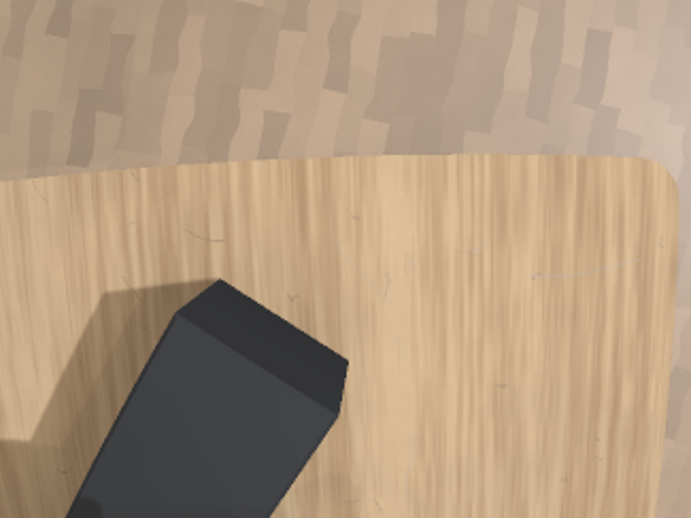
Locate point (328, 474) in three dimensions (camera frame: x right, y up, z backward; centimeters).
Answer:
(-0.7, -8.2, -27.6)

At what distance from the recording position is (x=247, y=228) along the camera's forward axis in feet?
0.870

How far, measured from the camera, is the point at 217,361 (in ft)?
0.680

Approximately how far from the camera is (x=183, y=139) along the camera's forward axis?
0.864 feet

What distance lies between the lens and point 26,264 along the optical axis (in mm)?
272

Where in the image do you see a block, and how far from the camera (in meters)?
(181, 489), 0.213 meters

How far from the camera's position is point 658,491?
270 millimetres

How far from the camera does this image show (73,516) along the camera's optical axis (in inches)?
8.55

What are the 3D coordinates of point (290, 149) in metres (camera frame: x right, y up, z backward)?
(-0.020, 0.039, -0.262)

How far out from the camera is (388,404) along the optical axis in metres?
0.271

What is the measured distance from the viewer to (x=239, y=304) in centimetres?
25.1
